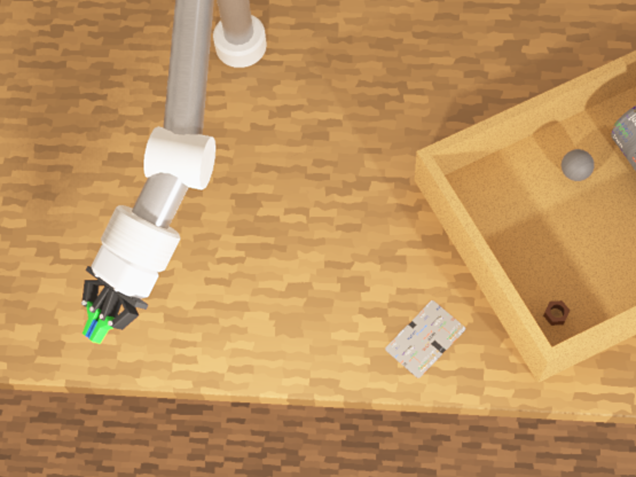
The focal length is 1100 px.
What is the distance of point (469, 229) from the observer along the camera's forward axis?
1.30 m

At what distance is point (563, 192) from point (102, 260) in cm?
60.5

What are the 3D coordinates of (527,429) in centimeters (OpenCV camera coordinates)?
(41.4, 37.8, 220.3)

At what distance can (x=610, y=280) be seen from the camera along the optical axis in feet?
4.40

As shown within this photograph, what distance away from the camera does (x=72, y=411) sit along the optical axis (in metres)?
2.25

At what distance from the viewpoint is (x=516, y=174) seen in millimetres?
1406

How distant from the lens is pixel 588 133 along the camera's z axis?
1.43 metres

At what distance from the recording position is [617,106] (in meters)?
1.44

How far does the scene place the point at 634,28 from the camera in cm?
149.4

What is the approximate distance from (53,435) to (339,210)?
1.10 m

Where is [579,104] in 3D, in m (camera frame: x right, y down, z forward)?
(0.332, -0.170, 1.418)

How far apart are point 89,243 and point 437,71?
0.51m

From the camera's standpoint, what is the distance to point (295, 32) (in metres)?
1.51

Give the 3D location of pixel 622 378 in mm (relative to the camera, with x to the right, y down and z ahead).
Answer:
(352, 162, 1294)

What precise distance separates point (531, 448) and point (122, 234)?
1336 millimetres

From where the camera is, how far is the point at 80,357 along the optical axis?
4.360 ft
